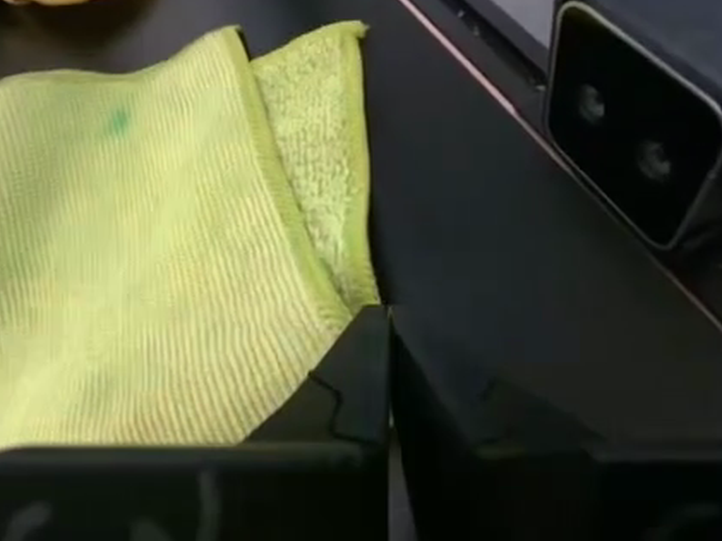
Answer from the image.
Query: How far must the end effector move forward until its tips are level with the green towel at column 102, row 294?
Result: Roughly 2.0 inches ahead of the tips.
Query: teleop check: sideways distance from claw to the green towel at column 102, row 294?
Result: Looks like 3.1 inches left.
